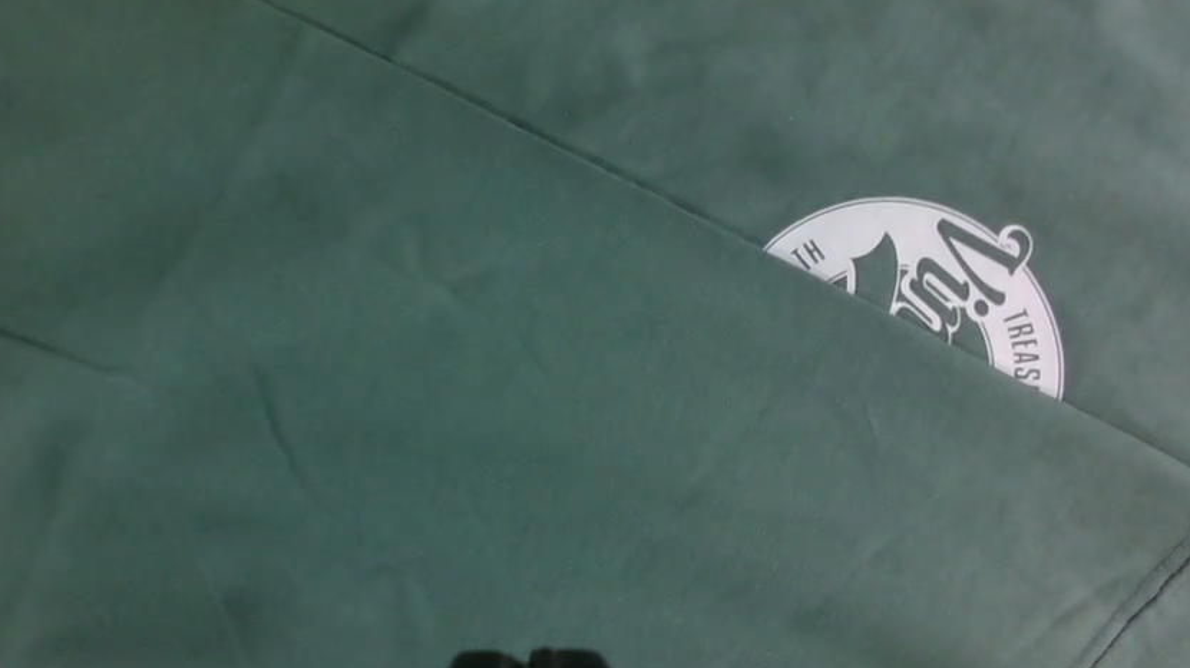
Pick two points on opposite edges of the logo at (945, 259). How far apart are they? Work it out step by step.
Physical span ≈ 3.1 cm
Edges: (913, 322), (968, 217)
Span in pixels = √((968 - 913)² + (322 - 217)²) = 119 px
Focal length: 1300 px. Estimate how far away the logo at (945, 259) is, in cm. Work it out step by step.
Depth = focal length · physical span / span in pixels = 1300 · 3.1 / 119 = 33.9 cm
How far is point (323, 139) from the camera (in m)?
0.331
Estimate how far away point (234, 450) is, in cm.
32.4
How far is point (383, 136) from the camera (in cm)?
33.1
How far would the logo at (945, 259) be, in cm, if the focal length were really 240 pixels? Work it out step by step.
Depth = focal length · physical span / span in pixels = 240 · 3.1 / 119 = 6.3 cm
